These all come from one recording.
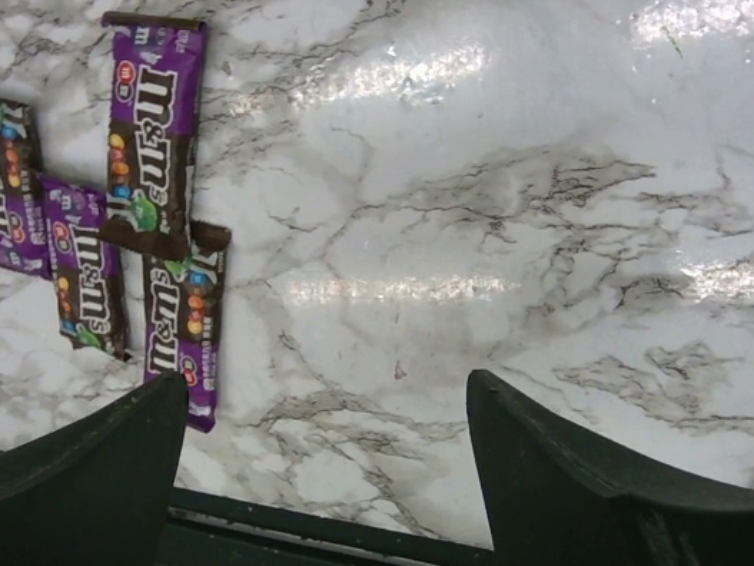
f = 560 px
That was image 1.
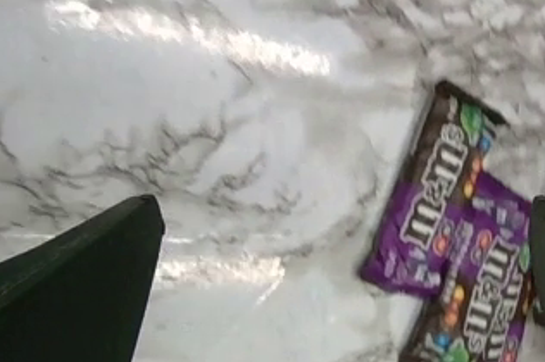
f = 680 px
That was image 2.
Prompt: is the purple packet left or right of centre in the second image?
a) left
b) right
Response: b) right

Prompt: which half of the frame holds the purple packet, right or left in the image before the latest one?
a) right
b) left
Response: b) left

